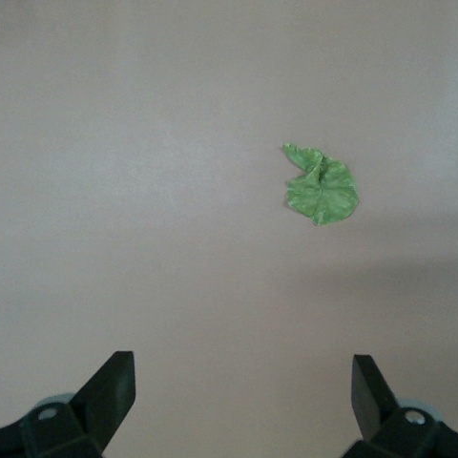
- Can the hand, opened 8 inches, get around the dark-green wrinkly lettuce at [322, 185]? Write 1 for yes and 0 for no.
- 1
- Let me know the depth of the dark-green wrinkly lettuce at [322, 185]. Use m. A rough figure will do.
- The camera is 0.60 meters from the dark-green wrinkly lettuce at [322, 185].
